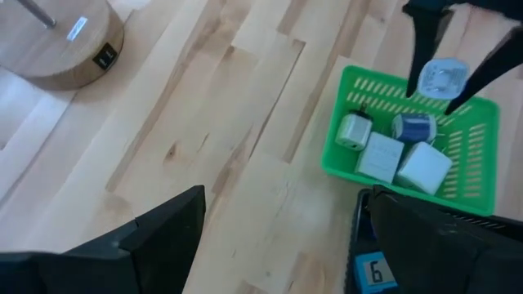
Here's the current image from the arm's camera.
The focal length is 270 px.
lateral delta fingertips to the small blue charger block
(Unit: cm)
Right 9.4 centimeters.
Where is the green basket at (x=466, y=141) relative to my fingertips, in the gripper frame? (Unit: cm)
Right 19.7 centimeters / down 2.9 centimeters / forward 15.9 centimeters.
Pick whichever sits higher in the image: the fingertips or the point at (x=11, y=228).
The fingertips.
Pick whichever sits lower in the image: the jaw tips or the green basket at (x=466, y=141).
The jaw tips.
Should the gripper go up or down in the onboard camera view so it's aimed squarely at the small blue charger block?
Down.
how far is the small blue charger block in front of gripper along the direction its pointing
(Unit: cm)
Approx. 9.6 centimeters.
